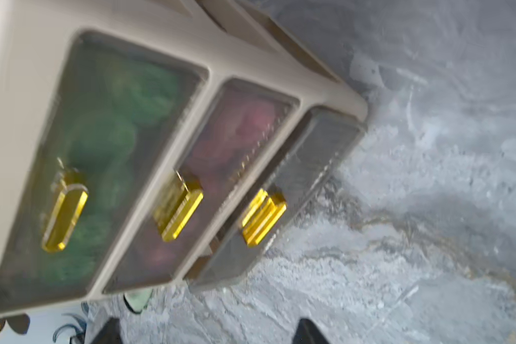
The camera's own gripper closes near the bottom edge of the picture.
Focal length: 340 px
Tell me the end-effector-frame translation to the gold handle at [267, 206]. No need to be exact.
41 millimetres right, 63 millimetres down, 147 millimetres forward
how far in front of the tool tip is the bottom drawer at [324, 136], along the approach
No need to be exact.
151 millimetres
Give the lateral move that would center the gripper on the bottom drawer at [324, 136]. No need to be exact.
77 millimetres right
